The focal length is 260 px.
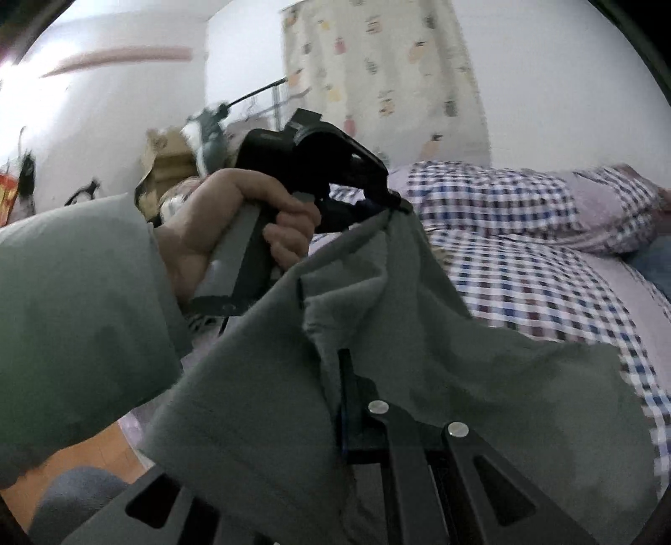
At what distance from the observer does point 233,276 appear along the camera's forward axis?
12.9cm

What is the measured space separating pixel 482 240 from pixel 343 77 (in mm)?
1270

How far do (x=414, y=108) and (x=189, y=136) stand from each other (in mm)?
1374

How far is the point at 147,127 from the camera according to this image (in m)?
1.259

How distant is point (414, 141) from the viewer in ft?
3.743

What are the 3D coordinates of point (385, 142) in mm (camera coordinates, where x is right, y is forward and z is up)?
(297, 1222, 818)

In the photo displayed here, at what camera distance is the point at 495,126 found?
0.885m

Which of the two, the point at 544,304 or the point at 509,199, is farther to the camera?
the point at 509,199

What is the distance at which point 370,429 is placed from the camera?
74mm

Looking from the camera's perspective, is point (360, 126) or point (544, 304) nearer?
point (544, 304)

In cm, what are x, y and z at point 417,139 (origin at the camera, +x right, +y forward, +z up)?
(45.7, 113.0, 79.7)

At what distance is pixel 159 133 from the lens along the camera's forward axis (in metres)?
1.130

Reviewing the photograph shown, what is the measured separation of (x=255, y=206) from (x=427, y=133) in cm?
132.4

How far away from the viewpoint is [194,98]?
1.512 metres

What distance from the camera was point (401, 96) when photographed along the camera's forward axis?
3.480 feet

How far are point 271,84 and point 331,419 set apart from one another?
70.54 inches

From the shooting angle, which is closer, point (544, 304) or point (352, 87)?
point (544, 304)

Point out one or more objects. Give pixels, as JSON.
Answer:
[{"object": "grey garment", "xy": [419, 357]}]
